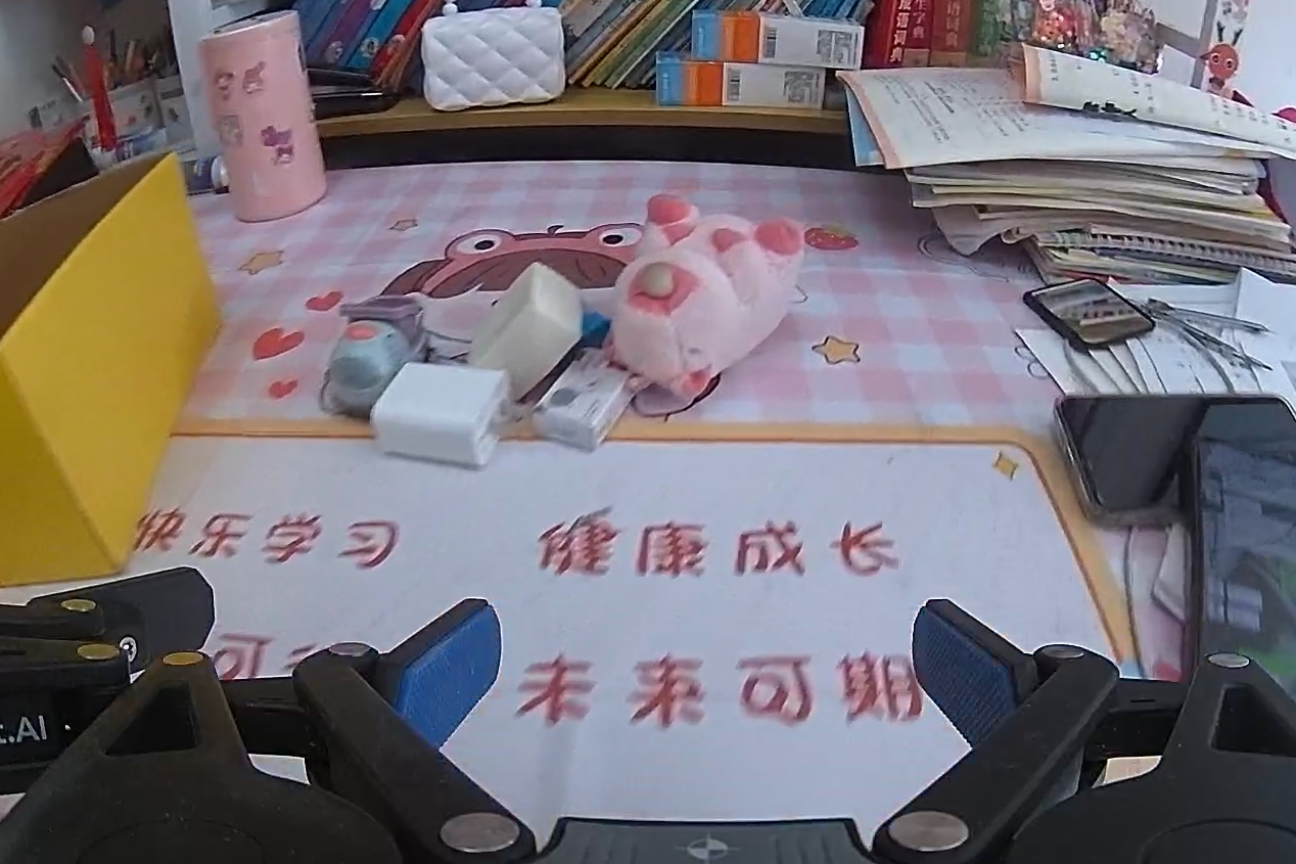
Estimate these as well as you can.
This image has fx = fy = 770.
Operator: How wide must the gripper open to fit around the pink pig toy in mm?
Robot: approximately 80 mm
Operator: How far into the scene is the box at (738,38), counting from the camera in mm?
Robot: approximately 581 mm
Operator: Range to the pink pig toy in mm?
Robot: approximately 330 mm
